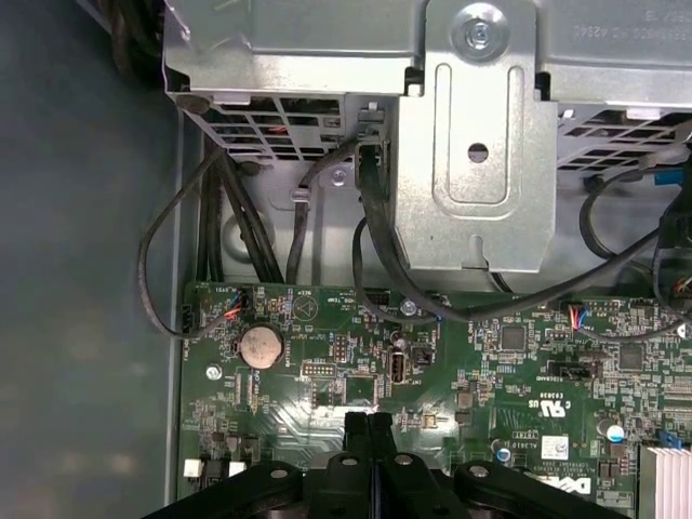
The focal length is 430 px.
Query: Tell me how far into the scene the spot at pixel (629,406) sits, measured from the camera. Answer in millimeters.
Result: Around 208 mm
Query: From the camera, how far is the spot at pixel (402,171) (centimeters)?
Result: Around 12.9 cm
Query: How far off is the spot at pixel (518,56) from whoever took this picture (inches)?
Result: Around 5.1 in
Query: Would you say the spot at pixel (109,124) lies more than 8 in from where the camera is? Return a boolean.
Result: False
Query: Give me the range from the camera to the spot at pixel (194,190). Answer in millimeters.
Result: Around 221 mm
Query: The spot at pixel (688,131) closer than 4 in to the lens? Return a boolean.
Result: False
